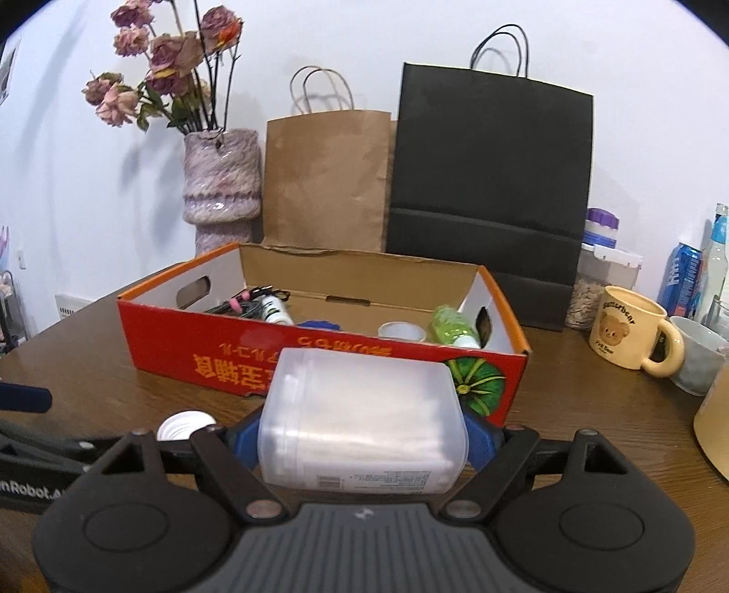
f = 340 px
the white tube at <269, 308> z-depth: 0.341m
the translucent white jar at <362, 424> z-depth: 0.117m
the brown paper bag at <328, 178> z-depth: 0.453m
the point at <449, 107> z-depth: 0.342m
the black paper bag at <492, 183> z-depth: 0.366m
the purple vase at <223, 183> z-depth: 0.439m
the yellow bear mug at <631, 333> camera range: 0.309m
depth reading for the green bottle at <454, 326>: 0.314m
